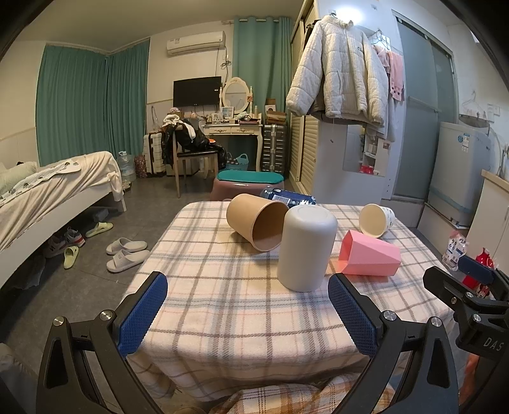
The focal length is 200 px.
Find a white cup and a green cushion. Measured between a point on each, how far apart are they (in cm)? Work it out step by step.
White cup: pixel (377, 219), depth ~ 34.1 cm
Green cushion: pixel (260, 177), depth ~ 89.4 cm
Difference across the image ~ 28.0 cm
Depth difference = 89.4 - 34.1 = 55.3 cm
Distance = sqrt(difference across the image**2 + depth difference**2) = sqrt(28.0**2 + 55.3**2) = 62.0 cm
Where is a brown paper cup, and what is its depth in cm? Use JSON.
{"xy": [255, 217], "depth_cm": 28.9}
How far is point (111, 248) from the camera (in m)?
1.035
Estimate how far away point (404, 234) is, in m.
0.366
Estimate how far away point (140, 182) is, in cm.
240.4
